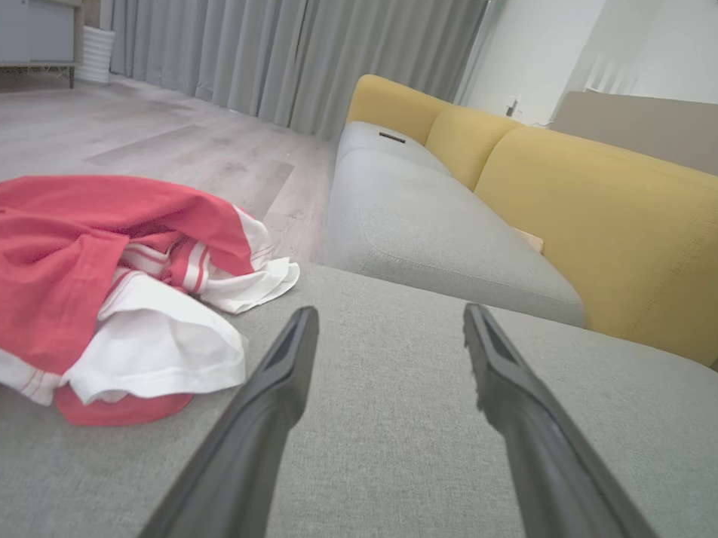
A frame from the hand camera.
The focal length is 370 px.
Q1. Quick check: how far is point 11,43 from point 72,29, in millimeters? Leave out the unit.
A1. 527

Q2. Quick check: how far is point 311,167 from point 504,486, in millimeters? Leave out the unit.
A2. 2474

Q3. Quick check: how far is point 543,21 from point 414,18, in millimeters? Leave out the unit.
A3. 1535

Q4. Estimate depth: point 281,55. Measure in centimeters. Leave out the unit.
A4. 343.2

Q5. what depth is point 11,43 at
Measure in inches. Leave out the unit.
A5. 75.4

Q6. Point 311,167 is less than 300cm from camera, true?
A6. yes

